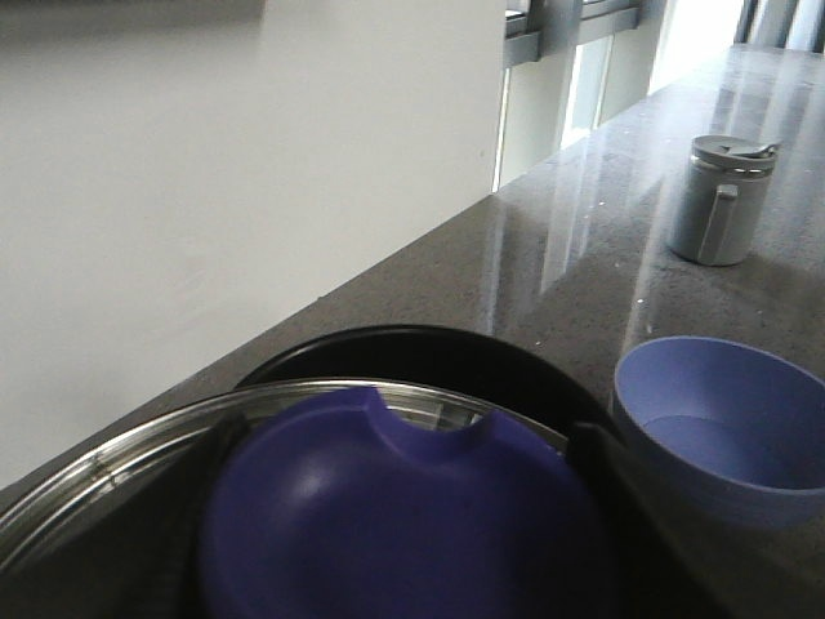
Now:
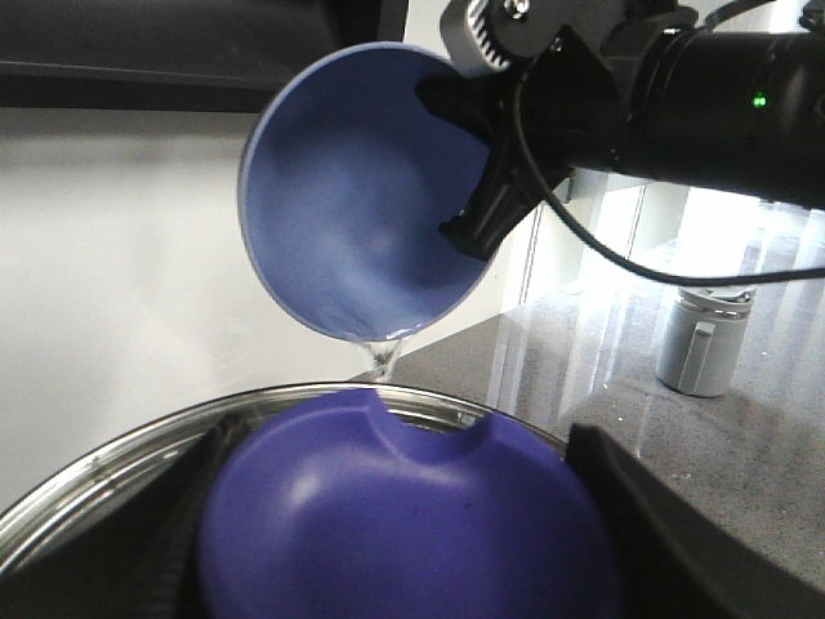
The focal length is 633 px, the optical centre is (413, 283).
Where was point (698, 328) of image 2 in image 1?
[720, 191]
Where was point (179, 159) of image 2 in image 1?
[76, 30]
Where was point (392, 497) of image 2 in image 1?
moved
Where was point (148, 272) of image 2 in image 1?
[63, 192]
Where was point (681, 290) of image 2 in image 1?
[695, 149]
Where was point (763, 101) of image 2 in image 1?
out of view
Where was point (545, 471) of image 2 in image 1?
on the gripper
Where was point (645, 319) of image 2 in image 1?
[644, 184]
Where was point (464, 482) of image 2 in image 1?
moved
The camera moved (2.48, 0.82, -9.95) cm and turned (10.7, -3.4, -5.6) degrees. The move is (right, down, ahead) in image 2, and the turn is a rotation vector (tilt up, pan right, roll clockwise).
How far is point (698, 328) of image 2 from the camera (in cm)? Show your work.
Match in image 1: (720, 191)
Lens distortion: small
With the camera's turn undone = (720, 191) rotated by (-10.7, 3.4, 5.6) degrees = (768, 342)
Disparity in x = 768 - 698 = 70 px
Pixels from centre = 768 - 413 = 355 px
Depth = (focal length × move right - pixels from centre × move ahead) / disparity = (633 × 2.48 - 355 × (-9.95)) / 70 = (1569.84 - (-3532.25)) / 70 = 5102.09 / 70 = 72.9 cm
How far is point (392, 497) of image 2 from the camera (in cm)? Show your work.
Match in image 1: it moved, so can't triangulate
Depth ≈ 9.2 cm
